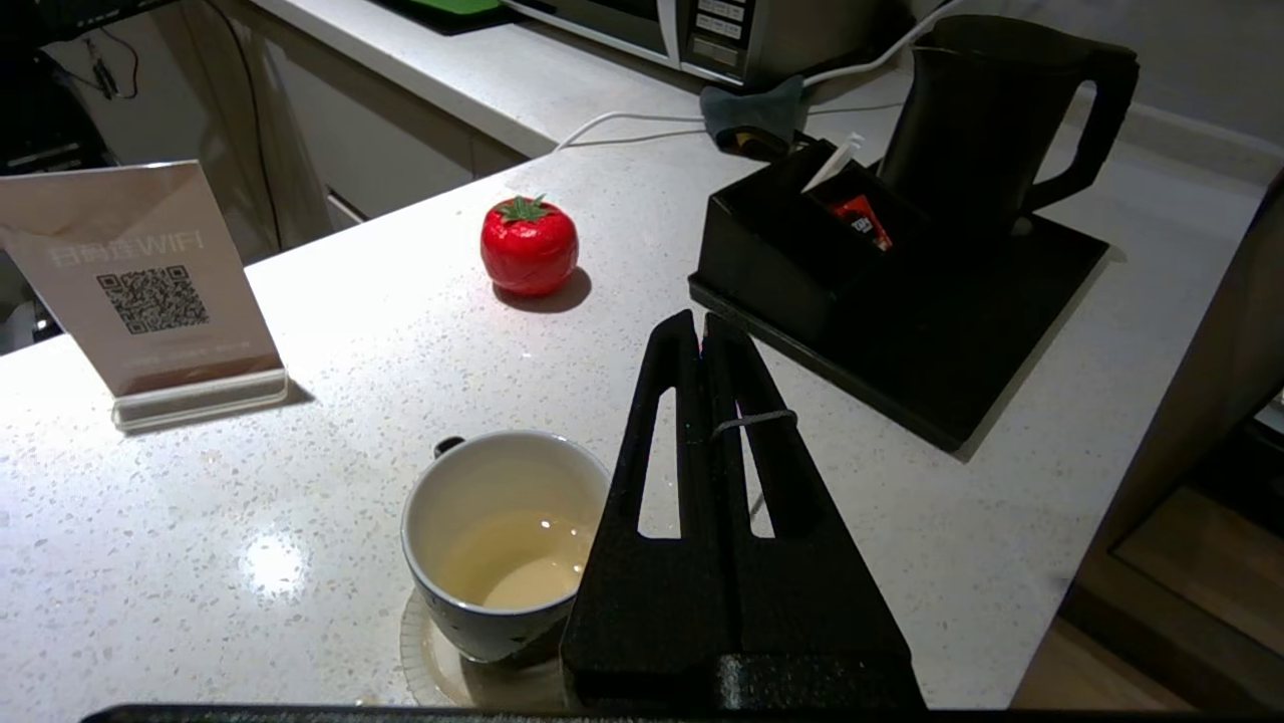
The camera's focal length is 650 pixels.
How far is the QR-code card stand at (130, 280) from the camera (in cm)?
38.4
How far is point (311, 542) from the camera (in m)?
0.36
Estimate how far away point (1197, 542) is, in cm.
131.3
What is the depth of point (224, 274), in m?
0.39
